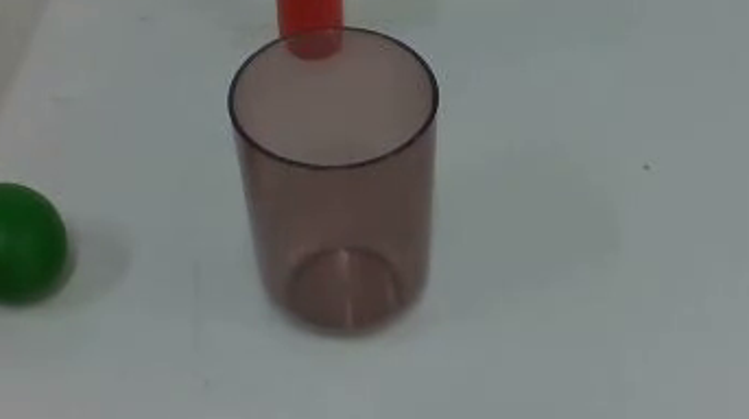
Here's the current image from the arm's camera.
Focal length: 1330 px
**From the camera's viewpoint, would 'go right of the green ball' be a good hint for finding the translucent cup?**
yes

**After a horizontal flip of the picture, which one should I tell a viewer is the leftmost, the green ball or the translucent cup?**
the translucent cup

